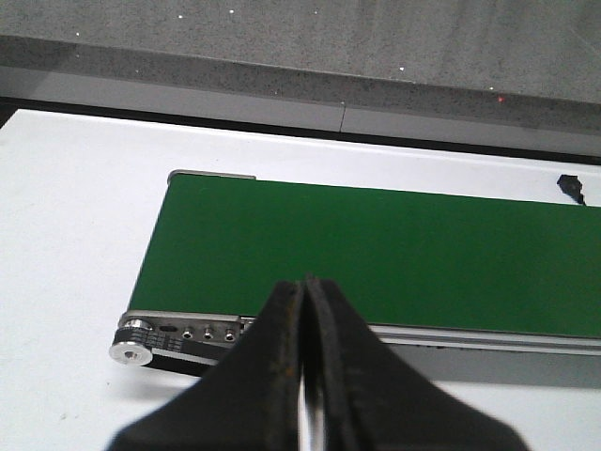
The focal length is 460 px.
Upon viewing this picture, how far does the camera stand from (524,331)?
1.109 ft

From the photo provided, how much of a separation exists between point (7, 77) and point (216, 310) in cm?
45.7

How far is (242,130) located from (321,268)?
1.006 ft

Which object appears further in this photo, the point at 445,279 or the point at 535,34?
the point at 535,34

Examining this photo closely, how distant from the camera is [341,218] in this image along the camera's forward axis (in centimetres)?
40.7

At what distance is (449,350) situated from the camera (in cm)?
39.7

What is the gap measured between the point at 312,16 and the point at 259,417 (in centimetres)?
68.7

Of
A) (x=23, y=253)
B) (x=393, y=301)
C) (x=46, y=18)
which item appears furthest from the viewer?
(x=46, y=18)

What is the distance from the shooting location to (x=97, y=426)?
1.060ft

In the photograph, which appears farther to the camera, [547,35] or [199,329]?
[547,35]

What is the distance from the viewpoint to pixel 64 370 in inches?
13.73

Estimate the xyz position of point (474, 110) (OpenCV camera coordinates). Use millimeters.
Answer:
(216, -118, 577)

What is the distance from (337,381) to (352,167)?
511mm

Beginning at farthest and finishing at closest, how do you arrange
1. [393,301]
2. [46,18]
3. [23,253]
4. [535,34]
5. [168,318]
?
[535,34]
[46,18]
[23,253]
[393,301]
[168,318]

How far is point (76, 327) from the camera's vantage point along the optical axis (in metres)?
0.376

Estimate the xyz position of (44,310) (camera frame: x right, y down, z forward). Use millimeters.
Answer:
(-212, 87, 384)

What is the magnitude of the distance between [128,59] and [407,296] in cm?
42.2

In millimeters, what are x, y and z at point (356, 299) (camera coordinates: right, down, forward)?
(41, 71, 345)

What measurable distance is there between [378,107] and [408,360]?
319 millimetres

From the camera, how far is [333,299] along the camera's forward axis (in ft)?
0.350

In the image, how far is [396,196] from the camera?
43.6 cm

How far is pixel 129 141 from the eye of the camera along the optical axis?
0.567m

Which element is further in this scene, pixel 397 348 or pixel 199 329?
pixel 397 348
